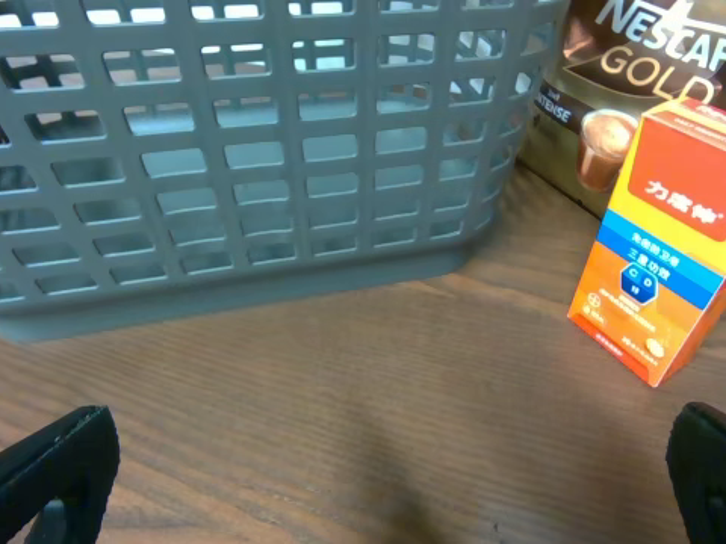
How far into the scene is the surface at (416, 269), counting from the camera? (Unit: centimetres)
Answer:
around 33.2 cm
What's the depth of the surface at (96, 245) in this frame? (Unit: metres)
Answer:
around 0.263 m
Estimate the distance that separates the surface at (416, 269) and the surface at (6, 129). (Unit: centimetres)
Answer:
around 22.6 cm
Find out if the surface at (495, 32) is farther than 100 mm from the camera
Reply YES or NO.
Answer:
YES
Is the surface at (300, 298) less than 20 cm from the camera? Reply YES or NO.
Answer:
NO
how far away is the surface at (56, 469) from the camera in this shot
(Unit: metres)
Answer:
around 0.077 m
